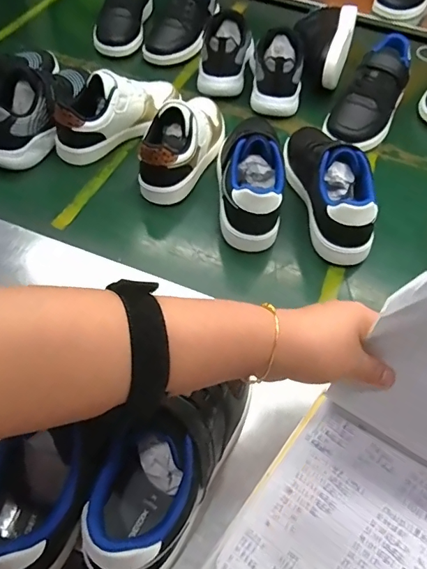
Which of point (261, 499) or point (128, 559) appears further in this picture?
point (261, 499)

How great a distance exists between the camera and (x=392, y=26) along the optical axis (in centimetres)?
91.0

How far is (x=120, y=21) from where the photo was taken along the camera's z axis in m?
0.779

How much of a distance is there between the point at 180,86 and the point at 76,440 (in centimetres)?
65.0

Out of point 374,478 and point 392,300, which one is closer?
point 392,300

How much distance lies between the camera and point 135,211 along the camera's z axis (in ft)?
2.197

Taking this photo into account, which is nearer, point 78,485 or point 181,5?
point 78,485

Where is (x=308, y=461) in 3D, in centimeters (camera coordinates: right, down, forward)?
(8.3, 15.6, 40.2)

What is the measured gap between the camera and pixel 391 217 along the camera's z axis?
729 millimetres

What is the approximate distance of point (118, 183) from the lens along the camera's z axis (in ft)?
2.151

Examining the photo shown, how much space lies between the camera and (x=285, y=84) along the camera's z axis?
70.7cm

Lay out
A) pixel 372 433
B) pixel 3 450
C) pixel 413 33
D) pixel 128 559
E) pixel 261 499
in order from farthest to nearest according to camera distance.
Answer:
pixel 413 33
pixel 372 433
pixel 261 499
pixel 3 450
pixel 128 559

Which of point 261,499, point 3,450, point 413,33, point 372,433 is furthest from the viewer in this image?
point 413,33

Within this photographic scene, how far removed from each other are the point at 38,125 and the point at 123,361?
1.655 feet

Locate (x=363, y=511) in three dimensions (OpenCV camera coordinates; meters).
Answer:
(0.127, 0.191, 0.384)

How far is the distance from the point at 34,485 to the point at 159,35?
73.2cm

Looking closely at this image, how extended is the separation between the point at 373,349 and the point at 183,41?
695 millimetres

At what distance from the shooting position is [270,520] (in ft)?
1.218

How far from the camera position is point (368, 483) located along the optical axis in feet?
1.300

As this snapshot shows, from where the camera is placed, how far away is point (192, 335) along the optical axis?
255 mm

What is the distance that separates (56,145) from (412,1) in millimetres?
751

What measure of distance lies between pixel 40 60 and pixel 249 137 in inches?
15.40

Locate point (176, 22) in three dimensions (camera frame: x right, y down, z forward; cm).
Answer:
(-6.4, -45.0, 78.4)
